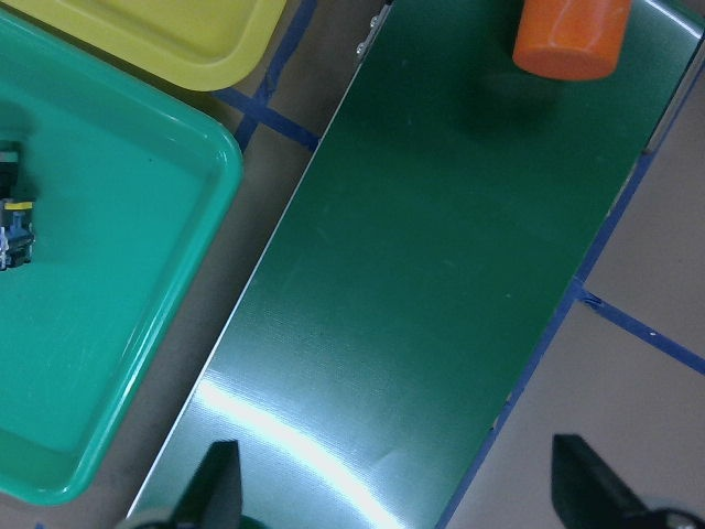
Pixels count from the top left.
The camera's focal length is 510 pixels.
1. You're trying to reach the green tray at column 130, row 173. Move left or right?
left
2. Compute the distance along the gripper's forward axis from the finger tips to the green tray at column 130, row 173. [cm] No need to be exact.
16
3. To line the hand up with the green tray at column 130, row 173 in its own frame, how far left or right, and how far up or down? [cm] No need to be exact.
left by 15, up by 10
